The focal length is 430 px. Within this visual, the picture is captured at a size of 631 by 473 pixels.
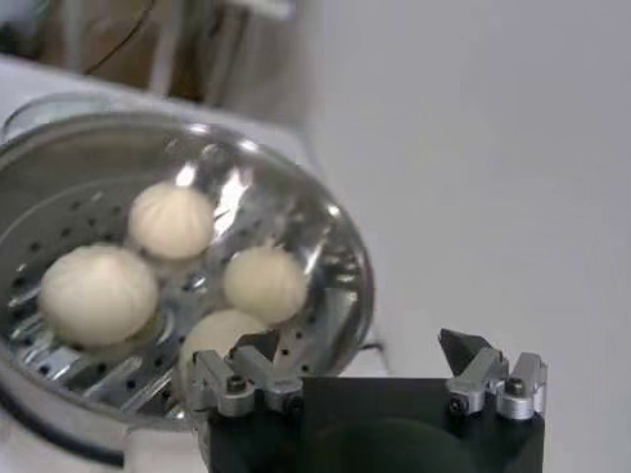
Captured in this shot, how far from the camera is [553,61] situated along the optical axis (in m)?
0.424

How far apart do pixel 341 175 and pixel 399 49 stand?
238mm

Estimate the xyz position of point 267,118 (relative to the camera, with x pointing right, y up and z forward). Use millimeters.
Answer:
(-129, 322, 1183)

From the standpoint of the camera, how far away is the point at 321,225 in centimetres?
41.8

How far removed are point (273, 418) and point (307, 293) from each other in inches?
10.30

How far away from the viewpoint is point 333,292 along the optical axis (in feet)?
1.281

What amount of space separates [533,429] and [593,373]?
0.274 m

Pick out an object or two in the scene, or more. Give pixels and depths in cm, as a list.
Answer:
- steamer (337, 243): 39.9 cm

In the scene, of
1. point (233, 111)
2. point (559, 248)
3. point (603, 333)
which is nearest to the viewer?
point (603, 333)

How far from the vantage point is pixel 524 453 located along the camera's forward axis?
12.9 centimetres

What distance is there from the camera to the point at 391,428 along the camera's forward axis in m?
0.134

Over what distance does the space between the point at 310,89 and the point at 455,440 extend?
36.14 inches

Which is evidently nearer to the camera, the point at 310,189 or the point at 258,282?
the point at 258,282

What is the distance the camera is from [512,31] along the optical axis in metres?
0.475

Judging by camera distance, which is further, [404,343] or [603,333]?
[404,343]

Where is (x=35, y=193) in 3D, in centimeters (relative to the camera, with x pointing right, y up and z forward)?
(-23.1, 3.5, 36.5)

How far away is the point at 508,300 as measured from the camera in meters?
0.439

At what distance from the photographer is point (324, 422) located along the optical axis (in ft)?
0.461
